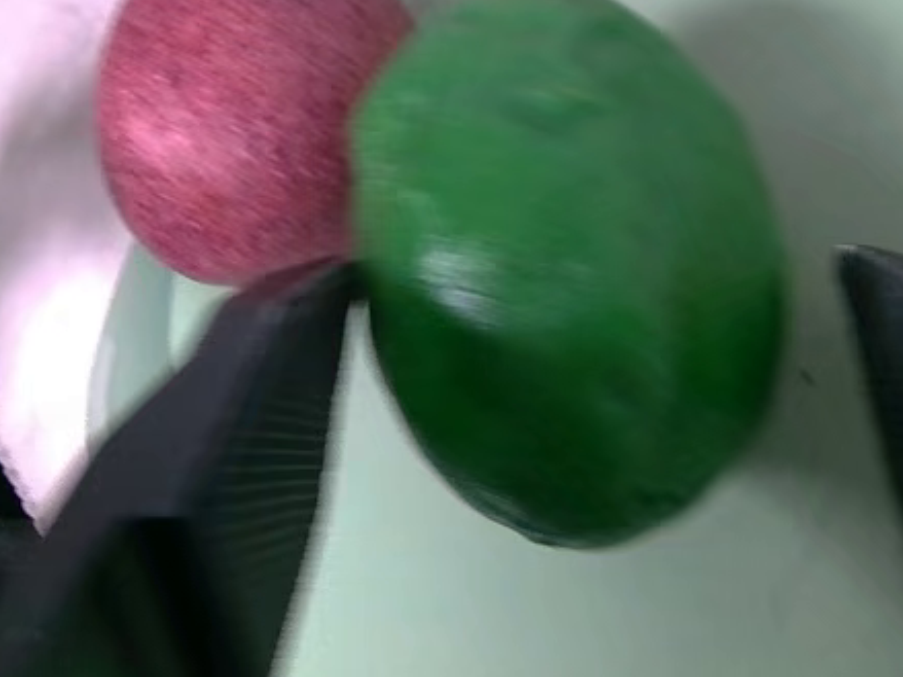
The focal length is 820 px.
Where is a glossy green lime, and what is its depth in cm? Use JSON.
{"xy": [566, 239], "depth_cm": 7.8}
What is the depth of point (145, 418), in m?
0.065
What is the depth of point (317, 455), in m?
0.082
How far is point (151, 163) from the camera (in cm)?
12.8
